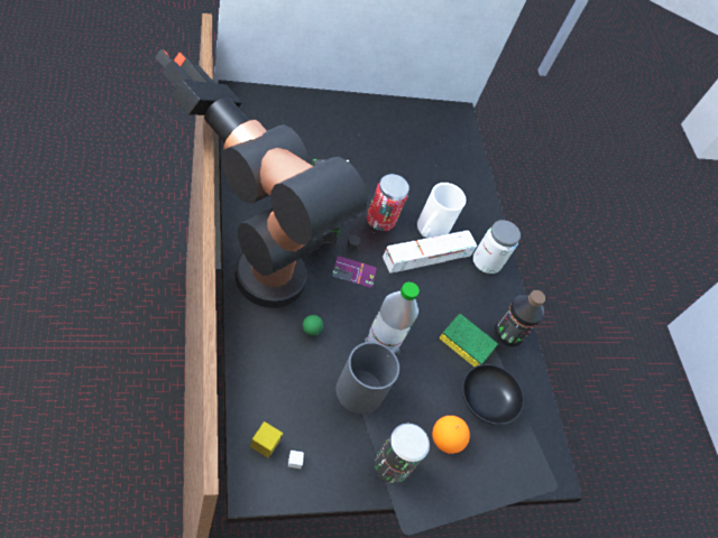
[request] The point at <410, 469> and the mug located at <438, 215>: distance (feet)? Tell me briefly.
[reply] That's roughly 1.9 feet.
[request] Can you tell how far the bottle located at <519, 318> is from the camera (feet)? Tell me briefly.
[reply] Depth: 4.7 feet.
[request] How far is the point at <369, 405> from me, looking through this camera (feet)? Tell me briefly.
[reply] 4.3 feet.
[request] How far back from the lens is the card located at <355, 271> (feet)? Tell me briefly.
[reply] It's about 5.0 feet away.
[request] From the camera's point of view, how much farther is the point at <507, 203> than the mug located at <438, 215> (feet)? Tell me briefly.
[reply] Depth difference is 4.4 feet.
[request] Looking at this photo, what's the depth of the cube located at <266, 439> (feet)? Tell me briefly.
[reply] Estimated at 4.1 feet.
